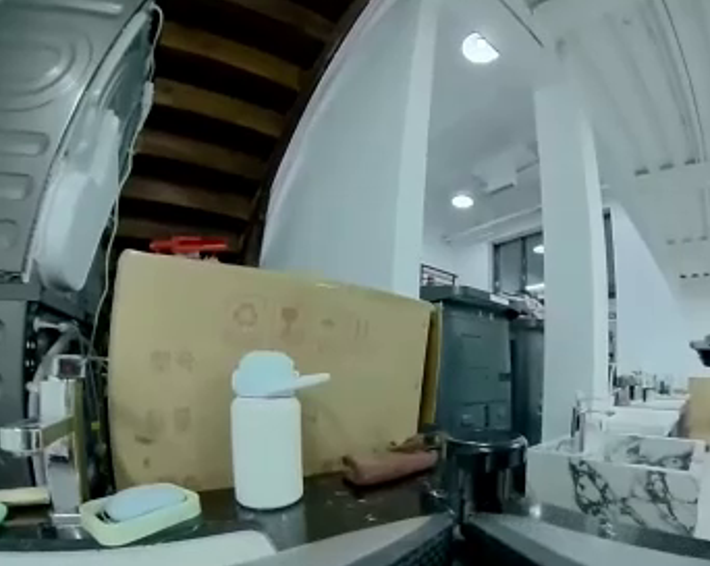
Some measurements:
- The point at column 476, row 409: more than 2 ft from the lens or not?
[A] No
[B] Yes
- [B]
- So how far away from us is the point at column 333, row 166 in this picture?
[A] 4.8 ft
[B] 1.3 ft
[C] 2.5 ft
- [A]
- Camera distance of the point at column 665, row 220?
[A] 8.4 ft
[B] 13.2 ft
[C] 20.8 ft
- [A]
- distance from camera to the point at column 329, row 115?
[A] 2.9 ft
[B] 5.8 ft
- [B]
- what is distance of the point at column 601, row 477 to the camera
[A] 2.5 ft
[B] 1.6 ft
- [B]
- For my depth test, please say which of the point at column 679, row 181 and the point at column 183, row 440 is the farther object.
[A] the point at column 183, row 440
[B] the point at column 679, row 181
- [B]
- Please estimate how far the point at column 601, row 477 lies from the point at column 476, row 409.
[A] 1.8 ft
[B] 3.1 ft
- [A]
